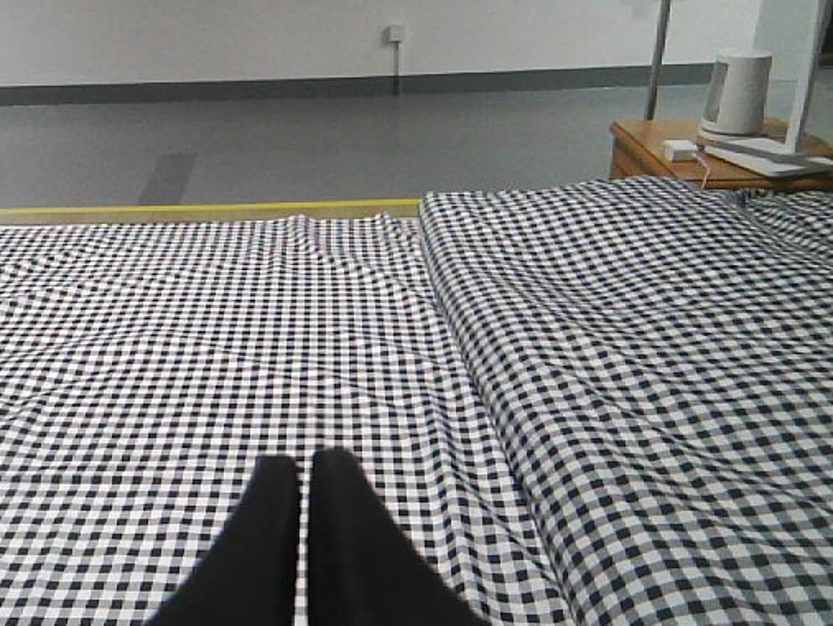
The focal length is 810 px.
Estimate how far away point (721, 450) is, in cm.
73.1
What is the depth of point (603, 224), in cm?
120.4
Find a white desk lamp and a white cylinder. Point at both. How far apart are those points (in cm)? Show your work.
White desk lamp: at (771, 157), depth: about 167.3 cm
White cylinder: at (735, 112), depth: about 181.2 cm
Offset in the image plane: about 12.5 cm
Depth offset = 181.2 - 167.3 = 13.9 cm
Total distance = sqrt(offset in the image plane^2 + depth offset^2) = sqrt(12.5^2 + 13.9^2) = 18.7 cm
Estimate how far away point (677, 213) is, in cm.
120.8
